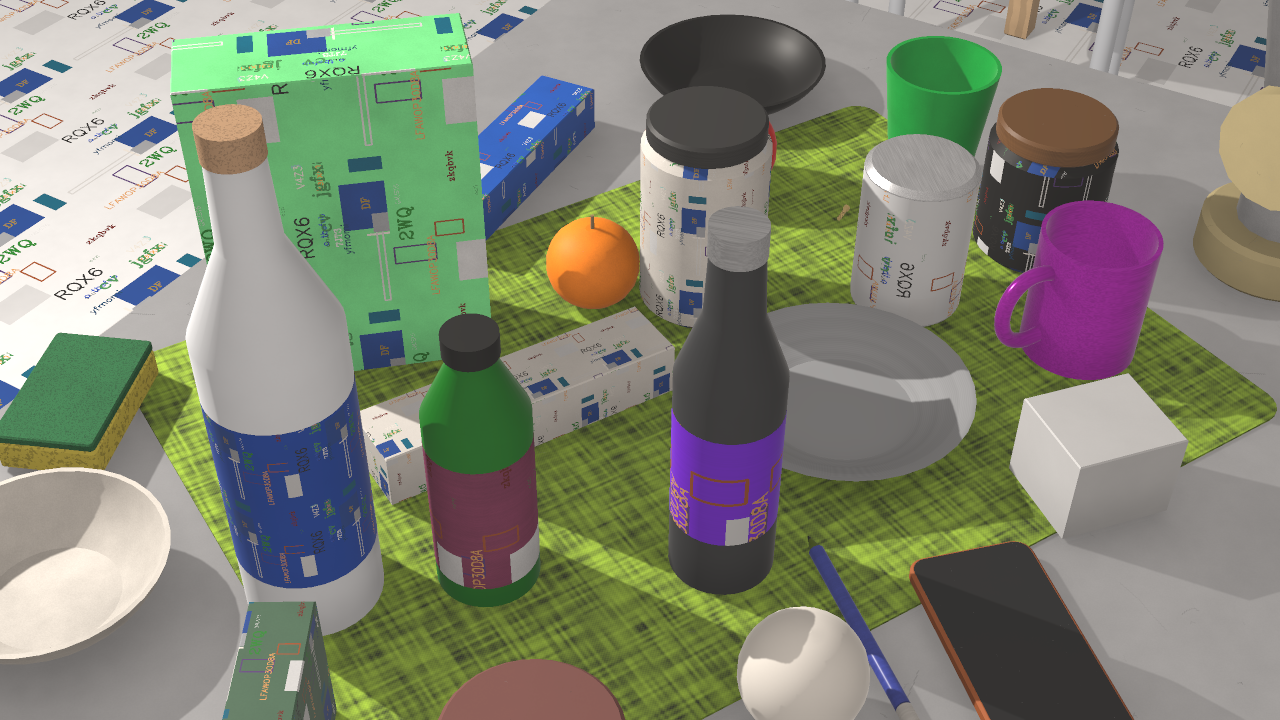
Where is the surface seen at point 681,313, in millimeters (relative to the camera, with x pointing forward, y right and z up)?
(1044, 27, 31)

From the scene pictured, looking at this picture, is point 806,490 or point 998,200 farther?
point 998,200

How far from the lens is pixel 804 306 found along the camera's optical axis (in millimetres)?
1040

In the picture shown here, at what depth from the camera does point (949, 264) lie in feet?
3.37

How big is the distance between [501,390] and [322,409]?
0.09 m

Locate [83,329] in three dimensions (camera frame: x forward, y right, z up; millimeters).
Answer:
(2245, -787, 43)

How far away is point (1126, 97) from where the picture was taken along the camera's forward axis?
1.29 meters

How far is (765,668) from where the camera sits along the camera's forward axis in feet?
2.54

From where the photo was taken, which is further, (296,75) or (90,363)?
(90,363)

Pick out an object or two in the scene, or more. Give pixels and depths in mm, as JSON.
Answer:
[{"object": "bowl", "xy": [735, 58], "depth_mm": 1313}, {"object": "plate", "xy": [868, 393], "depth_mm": 1003}]

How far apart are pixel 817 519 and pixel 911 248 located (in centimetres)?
19.8

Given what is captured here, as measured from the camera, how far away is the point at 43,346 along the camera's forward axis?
221.7 centimetres

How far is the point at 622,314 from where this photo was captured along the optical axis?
100.9 centimetres

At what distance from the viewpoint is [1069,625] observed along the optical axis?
85.5 cm

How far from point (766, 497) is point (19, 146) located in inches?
82.99

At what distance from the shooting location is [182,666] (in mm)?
843

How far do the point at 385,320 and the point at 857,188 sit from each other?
1.262ft

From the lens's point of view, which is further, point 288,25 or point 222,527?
point 288,25
